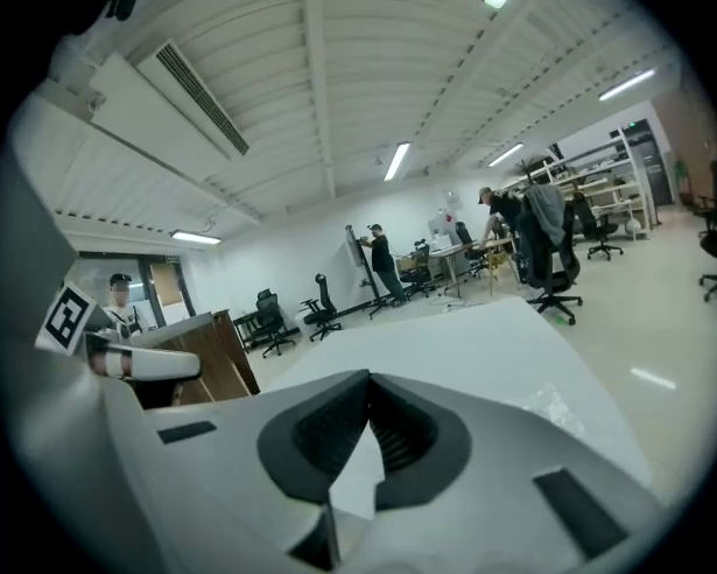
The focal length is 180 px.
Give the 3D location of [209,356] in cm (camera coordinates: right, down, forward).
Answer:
(-105.8, 49.1, 98.9)

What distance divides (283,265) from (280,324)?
1.386 metres

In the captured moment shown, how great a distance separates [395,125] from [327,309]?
3180 mm

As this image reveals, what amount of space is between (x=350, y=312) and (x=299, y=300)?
3.991ft

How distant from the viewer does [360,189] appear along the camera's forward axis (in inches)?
148.84

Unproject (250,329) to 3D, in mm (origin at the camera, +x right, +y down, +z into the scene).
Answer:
(-2499, 981, 3652)

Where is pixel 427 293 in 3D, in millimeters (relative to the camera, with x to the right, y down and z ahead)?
(1318, 125, 3215)

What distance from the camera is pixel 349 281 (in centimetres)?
400.4

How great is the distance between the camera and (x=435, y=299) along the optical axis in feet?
9.413

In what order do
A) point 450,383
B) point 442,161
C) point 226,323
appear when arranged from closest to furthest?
1. point 450,383
2. point 226,323
3. point 442,161

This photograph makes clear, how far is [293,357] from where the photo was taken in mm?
2601

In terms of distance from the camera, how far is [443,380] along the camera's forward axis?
0.992ft

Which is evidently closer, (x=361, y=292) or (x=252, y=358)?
(x=252, y=358)

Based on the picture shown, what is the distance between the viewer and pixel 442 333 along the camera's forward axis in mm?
480

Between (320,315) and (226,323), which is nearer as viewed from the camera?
(226,323)

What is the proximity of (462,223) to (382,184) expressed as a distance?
202.4 cm

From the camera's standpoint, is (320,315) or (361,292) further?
(361,292)

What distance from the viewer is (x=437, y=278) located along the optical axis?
402.6 cm

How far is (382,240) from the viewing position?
3185mm

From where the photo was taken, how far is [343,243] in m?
3.906

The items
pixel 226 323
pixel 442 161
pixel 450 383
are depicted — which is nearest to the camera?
pixel 450 383

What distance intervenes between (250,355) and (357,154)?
4496mm

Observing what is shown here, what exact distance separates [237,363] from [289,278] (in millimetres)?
2790
